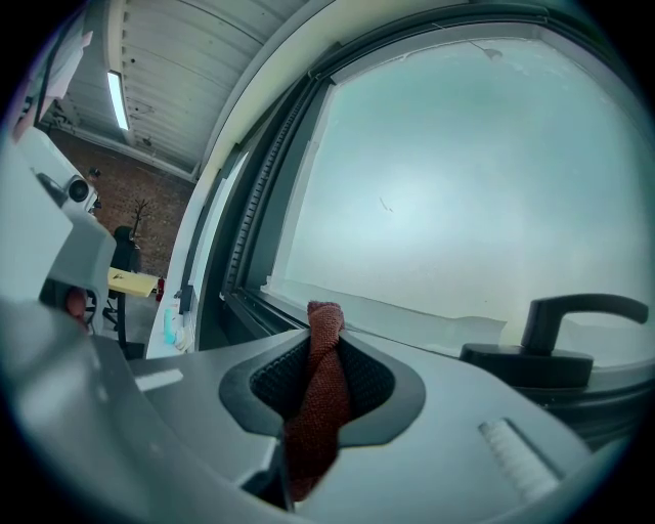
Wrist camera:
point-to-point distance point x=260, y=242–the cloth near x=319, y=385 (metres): 0.28
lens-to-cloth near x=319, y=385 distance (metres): 0.08
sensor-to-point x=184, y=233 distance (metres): 2.04
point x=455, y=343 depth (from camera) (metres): 0.10
